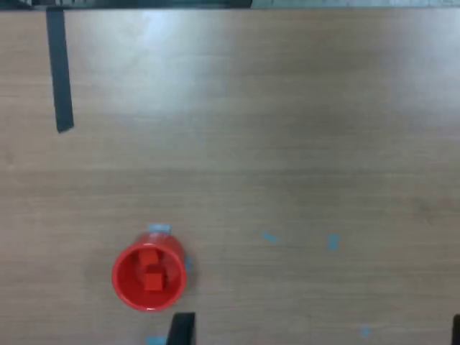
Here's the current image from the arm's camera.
1. Along the viewing direction, how far away is the red cup at (149, 273) (cm)?
61.5 centimeters.
2. Is the red cup at (149, 273) small enough across to fit a 6 centimeters opening? Yes or no?
No.
